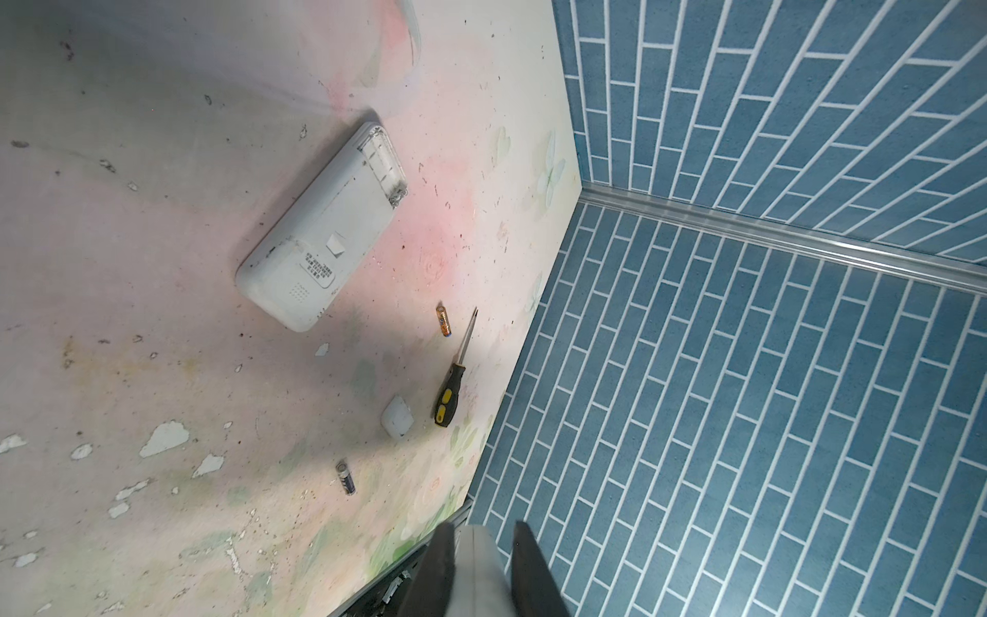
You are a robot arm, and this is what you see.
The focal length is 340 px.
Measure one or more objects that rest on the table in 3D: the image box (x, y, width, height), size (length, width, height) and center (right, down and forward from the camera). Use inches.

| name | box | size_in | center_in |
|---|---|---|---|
| white plastic battery cover | [235, 122, 172, 210] | [5.2, 2.0, 0.7] | [-4.1, -2.0, 8.9] |

